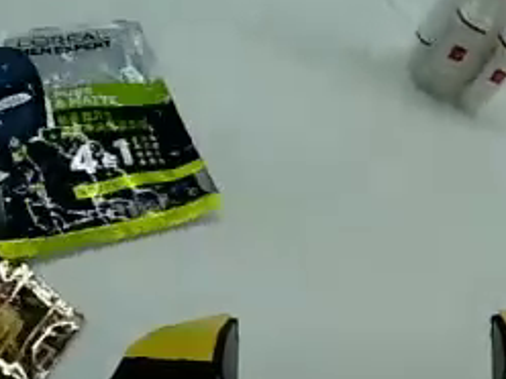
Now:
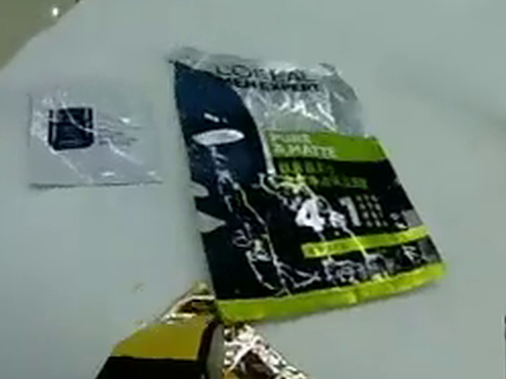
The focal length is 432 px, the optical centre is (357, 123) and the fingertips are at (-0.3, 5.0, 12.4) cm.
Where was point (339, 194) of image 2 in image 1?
[114, 137]
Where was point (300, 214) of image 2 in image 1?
[75, 160]
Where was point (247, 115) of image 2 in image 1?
[37, 78]
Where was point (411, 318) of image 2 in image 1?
[191, 250]
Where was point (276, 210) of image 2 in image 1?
[52, 159]
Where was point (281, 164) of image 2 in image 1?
[60, 117]
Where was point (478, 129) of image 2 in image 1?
[319, 65]
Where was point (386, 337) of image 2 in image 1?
[166, 269]
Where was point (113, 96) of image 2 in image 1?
out of view
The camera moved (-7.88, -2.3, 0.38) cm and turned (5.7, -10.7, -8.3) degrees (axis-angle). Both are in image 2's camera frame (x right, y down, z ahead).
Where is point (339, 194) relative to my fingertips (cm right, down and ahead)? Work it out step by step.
Match in image 1: (114, 137)
Lens distortion: too large to triangulate
Depth ≈ 21.6 cm
Right of the camera = (x − centre x) × depth ÷ focal length = (339 − 357) × 21.6 ÷ 432 = -0.9 cm
Down from the camera = (y − centre y) × depth ÷ focal length = (194 − 123) × 21.6 ÷ 432 = 3.6 cm
From the fingertips = (right, down, depth) − fingertips = (-0.9, 3.6, 21.6) − (-0.3, 5.0, 12.4) = (-0.6, -1.4, 9.2) cm
Between the fingers? no
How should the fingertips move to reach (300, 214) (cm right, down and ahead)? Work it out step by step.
Match in image 1: (75, 160)
Lens distortion: too large to triangulate
Depth ≈ 19.7 cm
Right of the camera = (x − centre x) × depth ÷ focal length = (300 − 357) × 19.7 ÷ 432 = -2.6 cm
Down from the camera = (y − centre y) × depth ÷ focal length = (214 − 123) × 19.7 ÷ 432 = 4.1 cm
From the fingertips = (right, down, depth) − fingertips = (-2.6, 4.1, 19.7) − (-0.3, 5.0, 12.4) = (-2.3, -0.9, 7.3) cm
Between the fingers? no
